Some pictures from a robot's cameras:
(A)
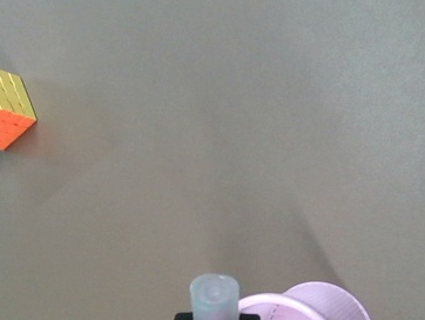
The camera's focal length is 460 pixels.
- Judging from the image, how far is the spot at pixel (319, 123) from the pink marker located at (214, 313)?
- 231 mm
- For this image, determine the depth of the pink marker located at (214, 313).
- 145 mm
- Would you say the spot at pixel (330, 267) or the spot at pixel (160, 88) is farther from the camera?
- The spot at pixel (160, 88)
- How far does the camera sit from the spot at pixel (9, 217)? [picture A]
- 497 mm
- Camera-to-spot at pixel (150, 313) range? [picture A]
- 398 mm
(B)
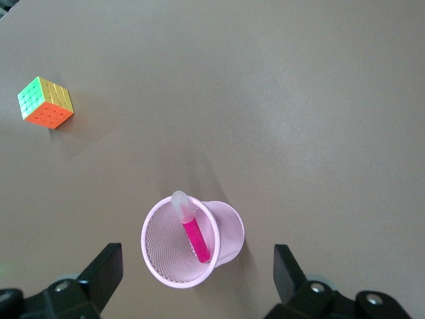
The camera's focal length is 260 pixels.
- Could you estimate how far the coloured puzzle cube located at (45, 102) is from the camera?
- 436 mm
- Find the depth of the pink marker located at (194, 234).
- 281 mm
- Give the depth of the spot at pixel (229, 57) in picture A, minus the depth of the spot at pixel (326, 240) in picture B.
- 102 mm
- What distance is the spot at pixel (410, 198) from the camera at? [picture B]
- 266 mm
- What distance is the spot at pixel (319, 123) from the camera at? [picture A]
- 347 mm
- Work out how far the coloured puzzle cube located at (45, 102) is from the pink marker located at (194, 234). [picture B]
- 359 mm
